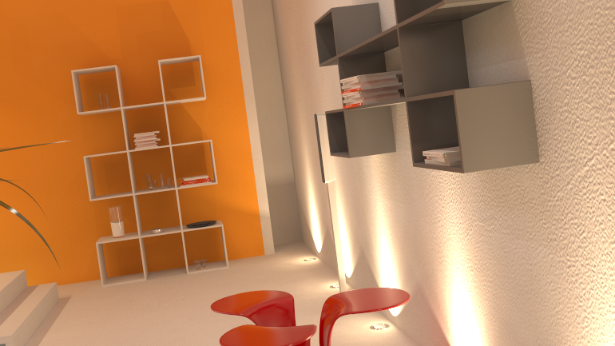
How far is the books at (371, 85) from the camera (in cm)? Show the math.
Endpoints: (341, 89), (398, 82)
True span ≈ 28.3 cm
Span in pixels = √((398 - 341)² + (89 - 82)²) = 57 px
Focal length ≈ 710 px
Distance from the camera = focal length × true span / span in pixels = 710 × 28.3 / 57 = 352.5 cm
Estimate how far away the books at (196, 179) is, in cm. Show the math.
Endpoints: (182, 181), (209, 178)
True span ≈ 25.9 cm
Span in pixels = √((209 - 182)² + (181 - 178)²) = 27 px
Distance from the camera = focal length × true span / span in pixels = 710 × 25.9 / 27 = 681.1 cm
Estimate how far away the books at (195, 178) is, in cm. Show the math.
Endpoints: (182, 178), (209, 177)
True span ≈ 25.3 cm
Span in pixels = √((209 - 182)² + (178 - 177)²) = 27 px
Distance from the camera = focal length × true span / span in pixels = 710 × 25.3 / 27 = 665.3 cm
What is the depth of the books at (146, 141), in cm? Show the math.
Endpoints: (133, 141), (159, 141)
True span ≈ 24.5 cm
Span in pixels = 159 - 133 = 26 px
Distance from the camera = focal length × true span / span in pixels = 710 × 24.5 / 26 = 669.0 cm
